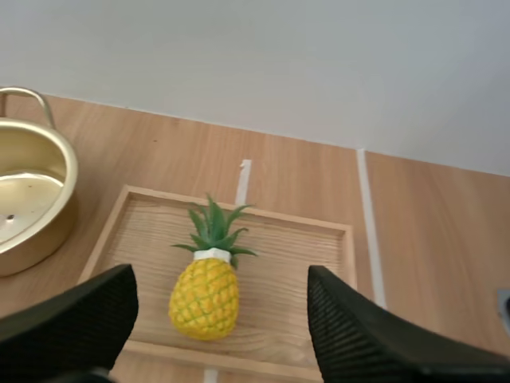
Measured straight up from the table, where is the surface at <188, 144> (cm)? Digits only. 0.0
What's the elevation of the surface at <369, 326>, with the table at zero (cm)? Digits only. 23.9
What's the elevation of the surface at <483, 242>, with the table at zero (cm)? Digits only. 0.0
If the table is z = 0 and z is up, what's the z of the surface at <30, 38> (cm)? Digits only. 8.4
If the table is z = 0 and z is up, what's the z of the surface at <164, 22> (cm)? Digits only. 13.4
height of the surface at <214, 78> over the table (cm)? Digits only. 7.3
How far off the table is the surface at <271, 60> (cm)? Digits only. 11.1
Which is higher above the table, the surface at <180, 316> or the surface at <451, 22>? surface at <451, 22>
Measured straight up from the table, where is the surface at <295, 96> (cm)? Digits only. 6.8
